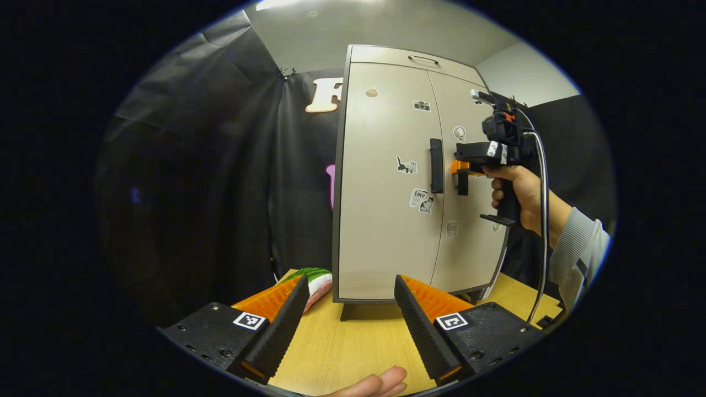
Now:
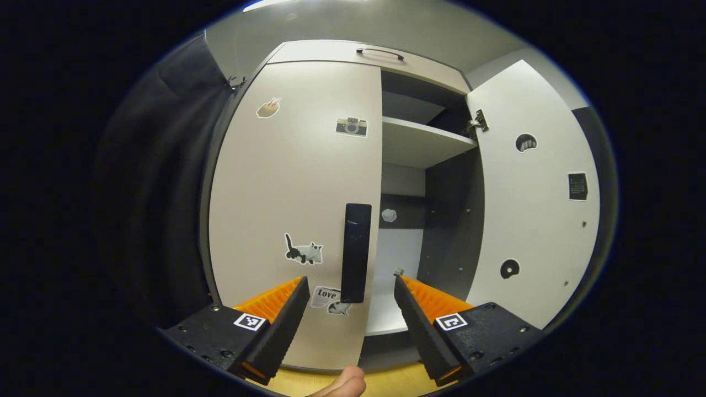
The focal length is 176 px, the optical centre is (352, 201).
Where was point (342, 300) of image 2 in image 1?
[432, 191]
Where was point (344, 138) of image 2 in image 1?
[419, 112]
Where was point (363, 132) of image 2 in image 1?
[428, 109]
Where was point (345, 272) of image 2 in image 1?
[433, 174]
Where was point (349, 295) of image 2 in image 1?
[436, 188]
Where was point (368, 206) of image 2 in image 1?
[440, 141]
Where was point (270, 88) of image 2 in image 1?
[364, 80]
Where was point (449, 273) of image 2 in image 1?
hidden
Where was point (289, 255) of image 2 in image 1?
[399, 169]
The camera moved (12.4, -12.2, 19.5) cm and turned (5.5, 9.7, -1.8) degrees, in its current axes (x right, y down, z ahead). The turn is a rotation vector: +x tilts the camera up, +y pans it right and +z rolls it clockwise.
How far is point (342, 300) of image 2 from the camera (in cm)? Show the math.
Same point in image 1: (432, 191)
Lens distortion: too large to triangulate
Depth by eye ≈ 18.5 cm
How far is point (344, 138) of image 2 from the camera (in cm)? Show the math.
Same point in image 1: (419, 112)
Lens distortion: too large to triangulate
Depth by eye ≈ 23.2 cm
